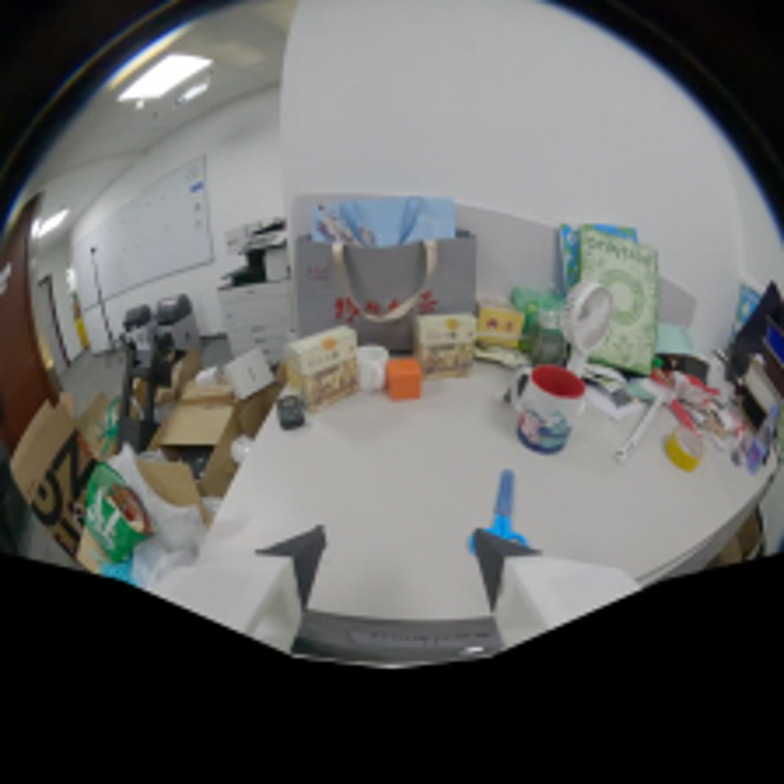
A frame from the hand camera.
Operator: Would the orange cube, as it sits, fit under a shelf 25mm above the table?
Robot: Nope.
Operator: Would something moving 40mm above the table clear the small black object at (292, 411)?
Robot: Yep.
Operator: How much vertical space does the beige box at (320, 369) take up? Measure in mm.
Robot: Around 110mm.
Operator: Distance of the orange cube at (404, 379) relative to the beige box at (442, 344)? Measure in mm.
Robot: Around 92mm.
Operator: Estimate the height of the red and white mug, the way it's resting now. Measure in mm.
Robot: Around 94mm.
